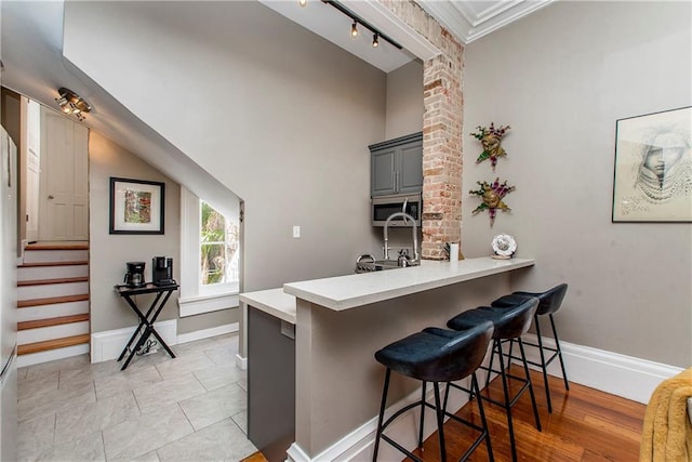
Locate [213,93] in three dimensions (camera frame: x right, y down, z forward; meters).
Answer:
(-1.14, -1.18, 2.54)

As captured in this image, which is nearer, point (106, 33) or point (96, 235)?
point (106, 33)

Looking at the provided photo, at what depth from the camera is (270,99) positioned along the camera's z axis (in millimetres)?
2906

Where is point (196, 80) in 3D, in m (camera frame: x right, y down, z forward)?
(-1.24, -1.24, 2.45)

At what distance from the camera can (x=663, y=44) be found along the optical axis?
213 cm

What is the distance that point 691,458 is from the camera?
75 cm

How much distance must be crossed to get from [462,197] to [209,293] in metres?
3.17

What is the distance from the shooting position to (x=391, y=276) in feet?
5.46

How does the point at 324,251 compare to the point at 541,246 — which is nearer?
the point at 541,246

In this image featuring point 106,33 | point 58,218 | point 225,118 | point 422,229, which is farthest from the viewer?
point 58,218

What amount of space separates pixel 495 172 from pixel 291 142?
210 centimetres

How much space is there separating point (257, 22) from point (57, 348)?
12.1 feet

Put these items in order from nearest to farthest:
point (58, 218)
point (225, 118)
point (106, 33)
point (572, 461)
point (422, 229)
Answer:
point (572, 461) → point (106, 33) → point (225, 118) → point (422, 229) → point (58, 218)

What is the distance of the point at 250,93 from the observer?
277 centimetres

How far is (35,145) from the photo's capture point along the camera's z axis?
14.1 ft

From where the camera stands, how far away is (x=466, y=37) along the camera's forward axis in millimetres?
3150

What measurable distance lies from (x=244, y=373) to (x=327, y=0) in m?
3.21

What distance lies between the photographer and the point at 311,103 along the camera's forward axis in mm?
3242

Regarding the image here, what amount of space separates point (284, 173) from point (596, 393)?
323 cm

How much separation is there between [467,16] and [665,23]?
148 cm

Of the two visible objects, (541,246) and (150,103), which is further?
(541,246)

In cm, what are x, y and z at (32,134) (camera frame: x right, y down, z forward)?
(-452, -139, 427)

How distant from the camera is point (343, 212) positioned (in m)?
3.56
